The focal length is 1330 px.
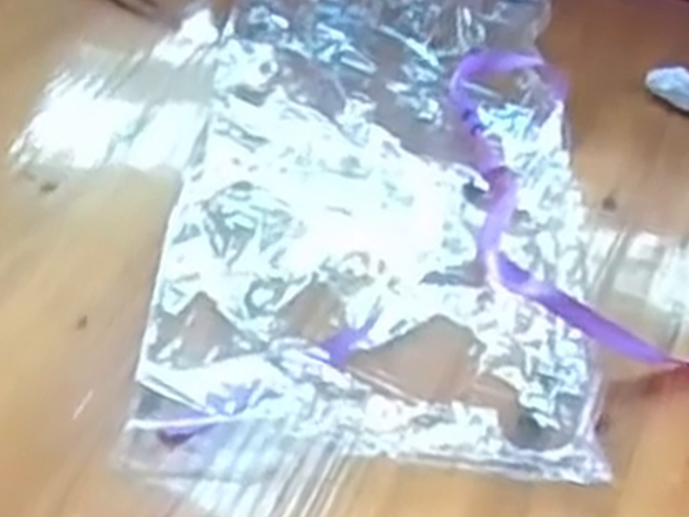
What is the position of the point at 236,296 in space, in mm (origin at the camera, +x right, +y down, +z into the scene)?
(-42, 15, 517)

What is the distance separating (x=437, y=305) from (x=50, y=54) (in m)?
0.259

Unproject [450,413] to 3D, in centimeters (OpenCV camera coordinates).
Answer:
(3.9, 5.6, 48.8)

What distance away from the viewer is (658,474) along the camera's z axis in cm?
47.9

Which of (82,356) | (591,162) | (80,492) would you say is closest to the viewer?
(80,492)

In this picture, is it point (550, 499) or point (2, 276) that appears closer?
point (550, 499)

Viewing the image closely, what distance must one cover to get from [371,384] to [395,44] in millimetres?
237

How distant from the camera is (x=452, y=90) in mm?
648

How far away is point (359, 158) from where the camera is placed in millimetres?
597

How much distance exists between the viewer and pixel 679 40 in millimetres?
727

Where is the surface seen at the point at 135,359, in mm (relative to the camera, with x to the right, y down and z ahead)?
(-77, 37, 495)

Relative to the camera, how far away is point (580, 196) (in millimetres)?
597

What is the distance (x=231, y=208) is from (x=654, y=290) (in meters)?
0.181

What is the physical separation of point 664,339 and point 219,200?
192 mm

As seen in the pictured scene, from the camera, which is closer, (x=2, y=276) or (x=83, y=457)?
(x=83, y=457)

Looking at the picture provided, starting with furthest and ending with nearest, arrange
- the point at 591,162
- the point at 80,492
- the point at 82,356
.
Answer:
1. the point at 591,162
2. the point at 82,356
3. the point at 80,492

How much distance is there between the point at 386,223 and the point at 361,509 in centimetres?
14.4

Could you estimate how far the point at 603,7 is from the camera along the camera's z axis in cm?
74.9

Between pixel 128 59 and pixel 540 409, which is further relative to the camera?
pixel 128 59

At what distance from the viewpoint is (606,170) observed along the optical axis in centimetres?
62.1

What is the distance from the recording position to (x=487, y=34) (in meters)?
0.675

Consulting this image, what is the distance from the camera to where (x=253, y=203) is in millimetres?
558

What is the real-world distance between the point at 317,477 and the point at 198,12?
320 millimetres
